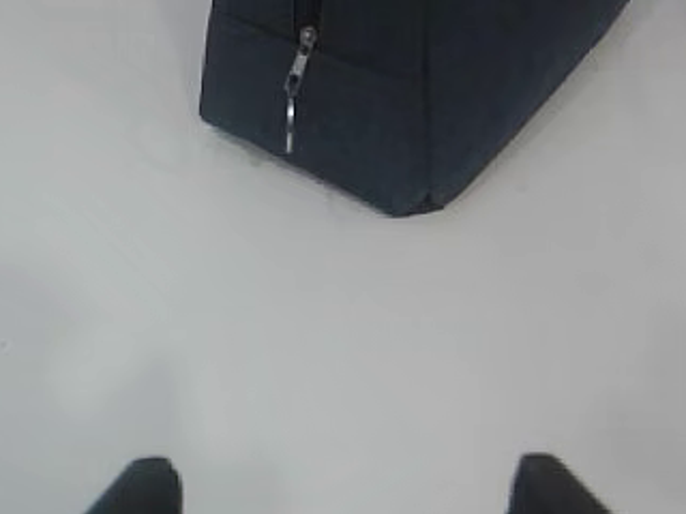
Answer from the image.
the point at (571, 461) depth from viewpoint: 391 mm
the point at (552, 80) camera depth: 483 mm
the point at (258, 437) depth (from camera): 393 mm
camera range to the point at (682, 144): 497 mm
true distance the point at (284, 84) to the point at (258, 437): 143 mm
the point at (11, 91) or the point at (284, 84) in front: the point at (284, 84)
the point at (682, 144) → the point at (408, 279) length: 155 mm
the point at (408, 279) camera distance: 442 mm
